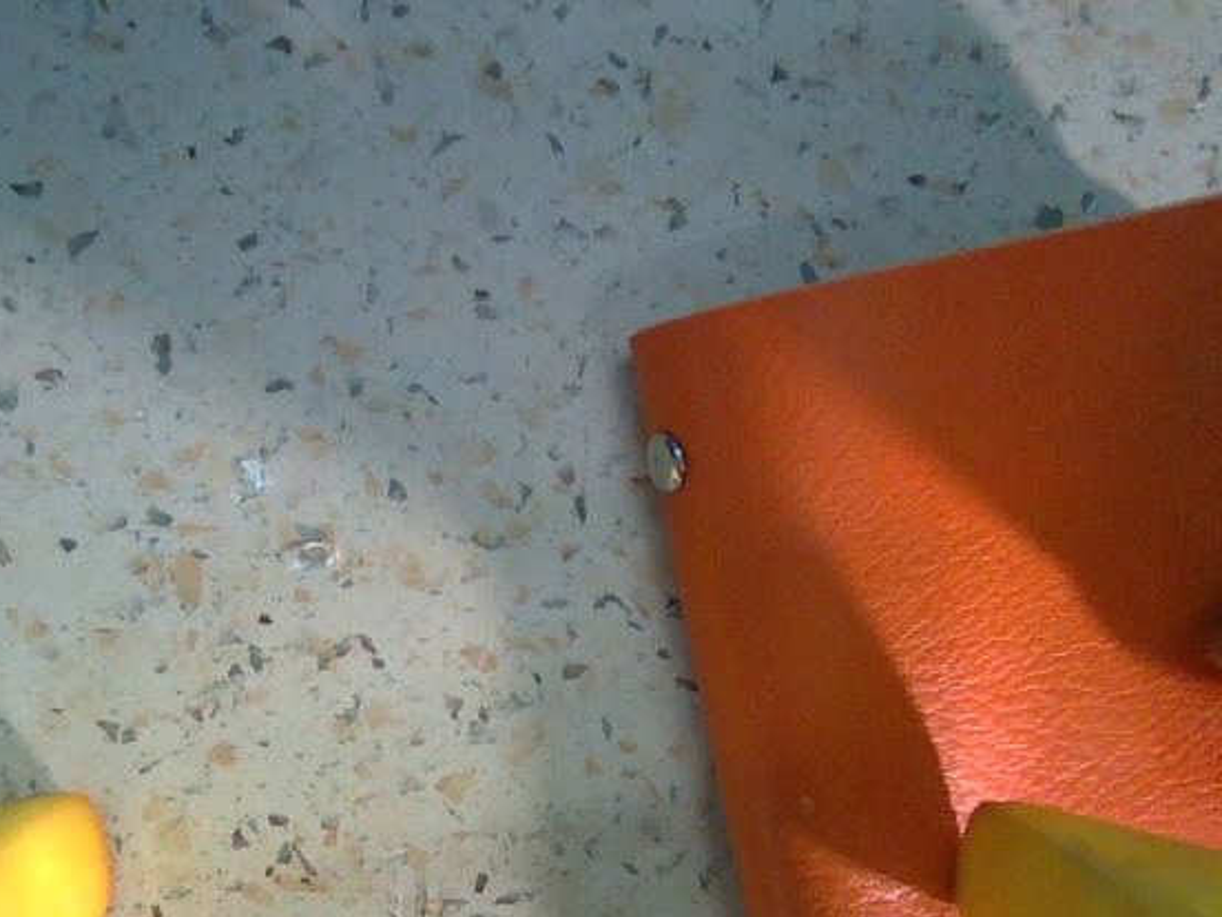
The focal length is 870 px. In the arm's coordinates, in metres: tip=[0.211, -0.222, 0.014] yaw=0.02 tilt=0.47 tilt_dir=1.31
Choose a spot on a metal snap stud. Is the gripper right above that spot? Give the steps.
Metal snap stud: pixel (663, 452)
Where the gripper would land: (518, 826)
Error right in the image ≈ 0.014 m
Error up in the image ≈ 0.042 m
Image right, in the arm's axes = (cos(yaw), sin(yaw)) = (cos(0.02), sin(0.02)) = (1.000, 0.020)
Image up, in the arm's axes = (-sin(yaw), cos(yaw)) = (-0.020, 1.000)
Move = error right × image right + error up × image up = 0.014 × (1.000, 0.020) + 0.042 × (-0.020, 1.000) = (0.013, 0.042) m
Target = tip + move = (0.211, -0.222) + (0.013, 0.042) = (0.224, -0.180) m
Distance to move = √(0.013² + 0.042²) = 0.044 m
Lined up (within 0.02 m)? 0.044 ≥ 0.02, so no
